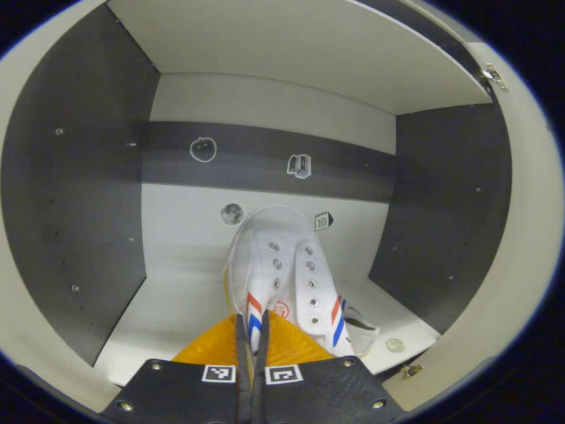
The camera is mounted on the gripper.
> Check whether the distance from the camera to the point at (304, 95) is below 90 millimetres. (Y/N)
N
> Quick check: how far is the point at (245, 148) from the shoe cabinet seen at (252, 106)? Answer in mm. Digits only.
56
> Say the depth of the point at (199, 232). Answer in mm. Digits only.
230
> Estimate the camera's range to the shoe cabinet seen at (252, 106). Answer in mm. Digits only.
206
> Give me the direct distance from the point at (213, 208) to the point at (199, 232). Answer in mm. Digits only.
37
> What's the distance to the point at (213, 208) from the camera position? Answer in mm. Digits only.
227
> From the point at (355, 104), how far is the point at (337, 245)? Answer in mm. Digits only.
219
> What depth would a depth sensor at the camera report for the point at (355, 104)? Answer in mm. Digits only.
235
